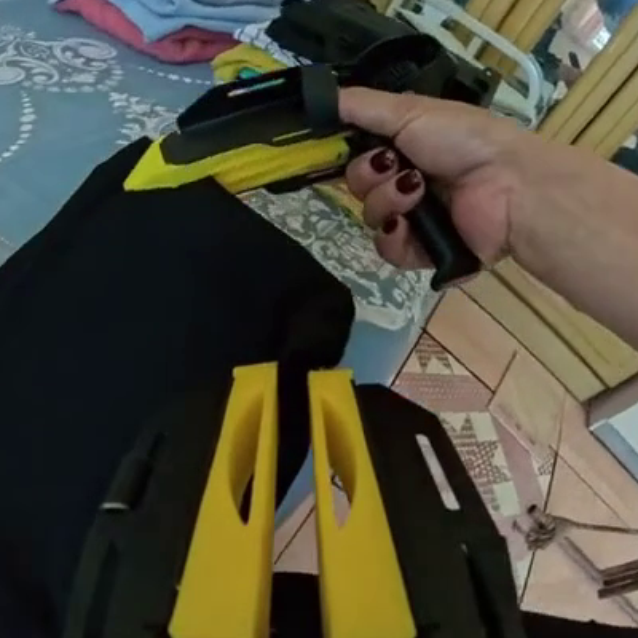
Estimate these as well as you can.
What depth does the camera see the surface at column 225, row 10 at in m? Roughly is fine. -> Roughly 0.7 meters.
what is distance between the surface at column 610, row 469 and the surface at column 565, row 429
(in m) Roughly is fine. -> Roughly 0.3 meters.
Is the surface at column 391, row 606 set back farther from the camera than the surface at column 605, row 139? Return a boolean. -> False
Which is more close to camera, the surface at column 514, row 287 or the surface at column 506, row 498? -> The surface at column 506, row 498.
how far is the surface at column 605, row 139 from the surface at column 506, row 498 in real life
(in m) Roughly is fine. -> Roughly 1.1 meters.
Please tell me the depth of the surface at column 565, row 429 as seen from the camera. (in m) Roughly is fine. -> Roughly 1.5 meters.
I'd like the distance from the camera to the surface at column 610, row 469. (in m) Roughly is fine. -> Roughly 1.6 meters.
